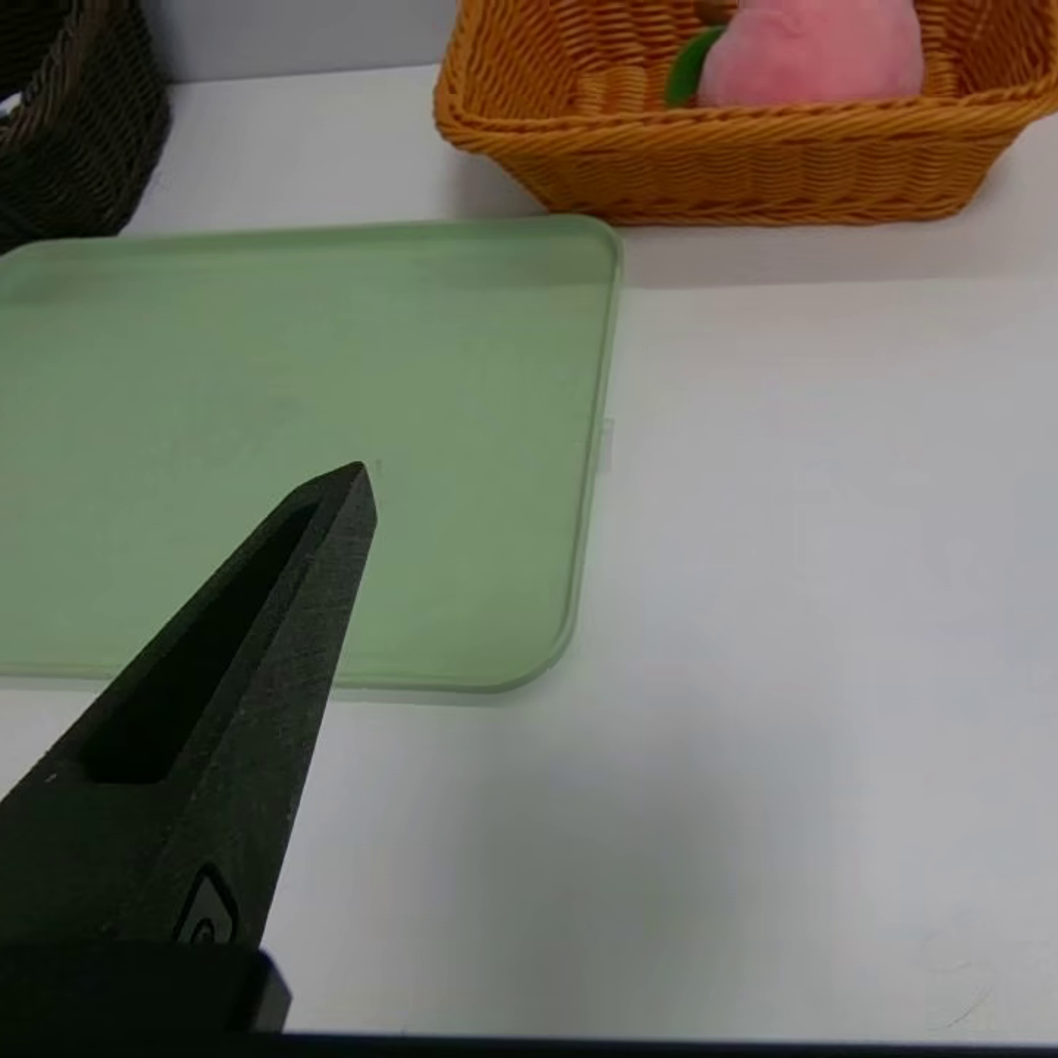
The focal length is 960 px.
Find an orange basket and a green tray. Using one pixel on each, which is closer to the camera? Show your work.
Orange basket: at (556, 68), depth ~ 55.1 cm
Green tray: at (163, 372), depth ~ 50.1 cm
Depths: 50.1 < 55.1
Closer: green tray
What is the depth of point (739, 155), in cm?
44.3
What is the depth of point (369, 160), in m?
0.576
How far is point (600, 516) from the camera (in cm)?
42.3
